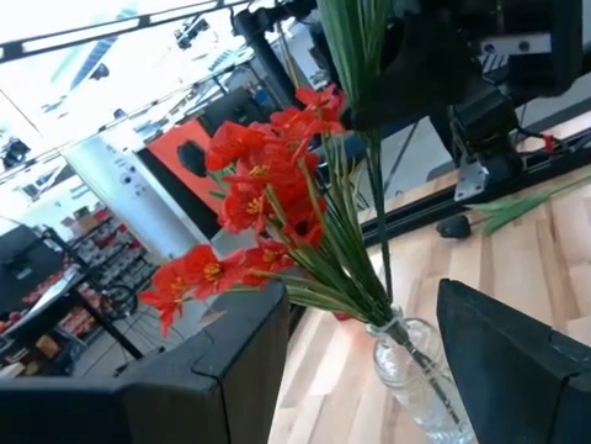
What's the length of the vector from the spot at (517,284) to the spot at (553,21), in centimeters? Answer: Just about 31 cm.
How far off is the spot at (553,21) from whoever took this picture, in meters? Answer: It's 0.19 m away.
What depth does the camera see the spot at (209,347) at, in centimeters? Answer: About 7 cm.
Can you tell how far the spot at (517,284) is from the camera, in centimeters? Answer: It's 42 cm away.
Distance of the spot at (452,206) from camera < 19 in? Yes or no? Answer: No.
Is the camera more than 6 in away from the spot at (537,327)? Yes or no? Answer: No.
